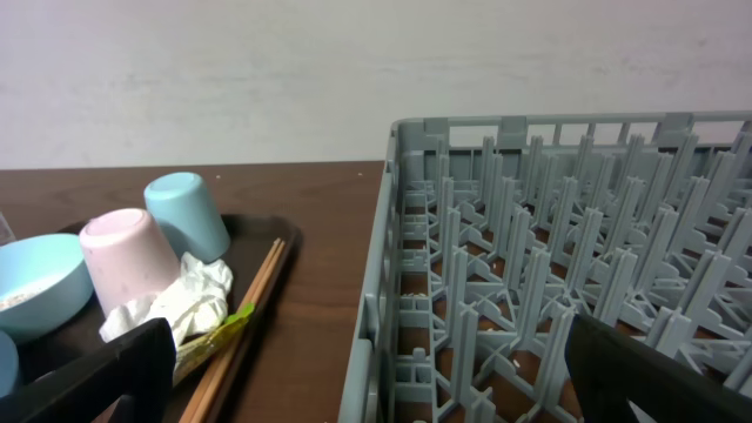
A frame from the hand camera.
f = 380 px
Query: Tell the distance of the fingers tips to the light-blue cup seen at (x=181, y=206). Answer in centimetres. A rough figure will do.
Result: Distance is 33 cm.
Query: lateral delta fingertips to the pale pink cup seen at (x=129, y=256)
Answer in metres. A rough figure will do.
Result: My estimate is 0.20 m left.
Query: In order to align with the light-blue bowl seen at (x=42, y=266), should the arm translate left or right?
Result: Confirmed: left.
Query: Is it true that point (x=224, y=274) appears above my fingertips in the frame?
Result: Yes.
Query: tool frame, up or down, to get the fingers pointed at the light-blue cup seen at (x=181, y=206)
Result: Move down.
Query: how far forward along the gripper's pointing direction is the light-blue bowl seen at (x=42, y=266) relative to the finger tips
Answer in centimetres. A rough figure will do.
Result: Still 25 cm.
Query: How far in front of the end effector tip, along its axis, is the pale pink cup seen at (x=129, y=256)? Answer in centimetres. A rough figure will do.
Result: About 19 cm.
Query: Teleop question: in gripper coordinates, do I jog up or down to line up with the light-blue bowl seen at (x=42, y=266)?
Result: It's down.
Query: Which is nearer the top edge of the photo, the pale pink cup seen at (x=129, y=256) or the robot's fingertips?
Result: The pale pink cup seen at (x=129, y=256) is closer to the top edge than the robot's fingertips.
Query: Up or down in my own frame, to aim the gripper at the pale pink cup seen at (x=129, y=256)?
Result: Shift down.
